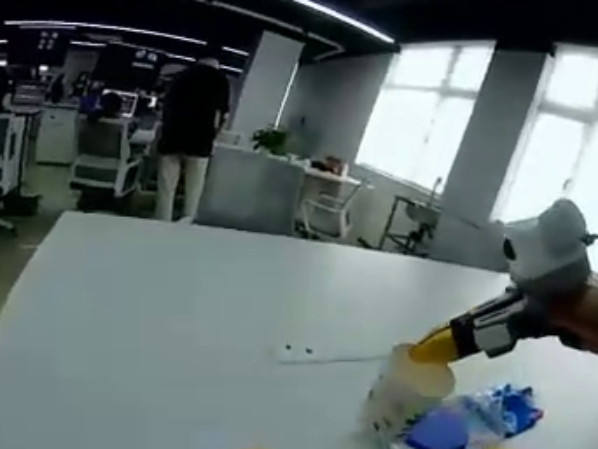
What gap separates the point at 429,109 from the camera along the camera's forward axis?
3.808 m

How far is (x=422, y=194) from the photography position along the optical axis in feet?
11.837

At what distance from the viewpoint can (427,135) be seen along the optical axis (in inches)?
148.03

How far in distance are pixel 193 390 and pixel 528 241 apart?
40.2 centimetres

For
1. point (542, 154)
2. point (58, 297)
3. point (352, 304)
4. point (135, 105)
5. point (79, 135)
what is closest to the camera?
point (58, 297)

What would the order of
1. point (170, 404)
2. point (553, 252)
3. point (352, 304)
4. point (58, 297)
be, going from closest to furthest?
point (553, 252) < point (170, 404) < point (58, 297) < point (352, 304)

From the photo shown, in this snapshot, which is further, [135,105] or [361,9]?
[361,9]

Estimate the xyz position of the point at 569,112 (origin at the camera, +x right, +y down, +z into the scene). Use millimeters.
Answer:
(2049, -1017, 2278)

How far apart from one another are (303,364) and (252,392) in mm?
109

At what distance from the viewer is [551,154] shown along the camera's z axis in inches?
94.25

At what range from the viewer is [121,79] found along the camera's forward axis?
278.0cm

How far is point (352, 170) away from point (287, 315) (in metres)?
4.330

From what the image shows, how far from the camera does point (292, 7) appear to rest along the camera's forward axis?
14.838ft

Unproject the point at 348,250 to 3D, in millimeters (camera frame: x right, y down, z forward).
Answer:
(162, 85, 1192)

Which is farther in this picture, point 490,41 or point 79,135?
point 490,41

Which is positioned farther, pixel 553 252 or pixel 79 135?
pixel 79 135

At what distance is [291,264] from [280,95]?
5.450 meters

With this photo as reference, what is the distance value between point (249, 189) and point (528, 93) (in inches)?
99.32

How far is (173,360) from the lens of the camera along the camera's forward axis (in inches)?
17.83

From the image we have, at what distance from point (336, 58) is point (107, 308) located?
246.83 inches

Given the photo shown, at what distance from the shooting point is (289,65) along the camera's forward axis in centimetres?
577.7

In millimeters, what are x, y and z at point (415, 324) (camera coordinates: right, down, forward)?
(254, 218, 762)

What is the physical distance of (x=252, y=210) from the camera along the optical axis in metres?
1.710
